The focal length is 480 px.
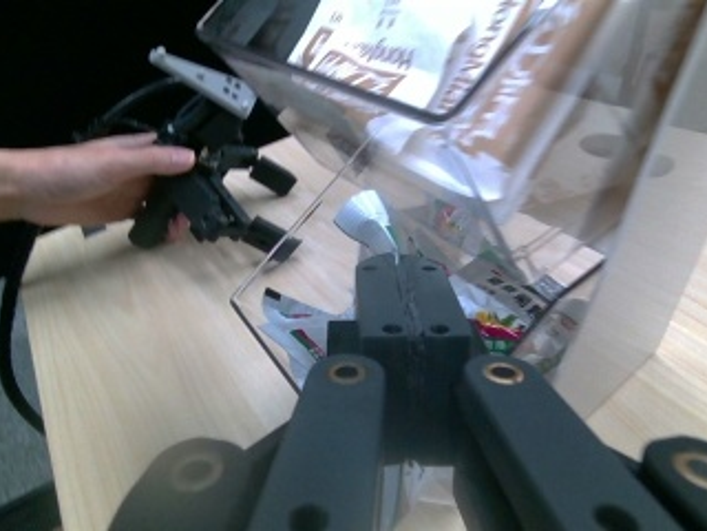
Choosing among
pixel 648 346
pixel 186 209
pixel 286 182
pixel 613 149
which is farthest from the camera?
pixel 286 182

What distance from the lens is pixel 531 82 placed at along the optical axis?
11.4 cm

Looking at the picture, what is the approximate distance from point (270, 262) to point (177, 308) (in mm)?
78

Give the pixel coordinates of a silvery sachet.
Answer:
(367,224)

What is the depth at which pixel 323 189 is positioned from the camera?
46.5cm

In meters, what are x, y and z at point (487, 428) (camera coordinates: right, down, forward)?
(0.018, 0.022, 0.064)

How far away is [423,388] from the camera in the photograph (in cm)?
8.1

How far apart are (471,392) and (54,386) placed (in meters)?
0.332

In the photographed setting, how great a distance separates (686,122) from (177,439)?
0.279 metres

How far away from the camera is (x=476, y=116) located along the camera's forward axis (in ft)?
0.389

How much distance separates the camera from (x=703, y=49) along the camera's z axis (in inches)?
5.17

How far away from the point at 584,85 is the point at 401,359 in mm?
85

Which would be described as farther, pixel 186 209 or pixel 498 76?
pixel 186 209

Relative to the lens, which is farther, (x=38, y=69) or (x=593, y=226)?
(x=38, y=69)

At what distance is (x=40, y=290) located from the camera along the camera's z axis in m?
0.396

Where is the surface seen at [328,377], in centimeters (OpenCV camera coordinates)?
(-0.4, 1.6, 7.0)

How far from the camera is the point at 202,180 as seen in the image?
0.357 metres

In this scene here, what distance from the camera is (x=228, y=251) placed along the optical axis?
1.328 ft
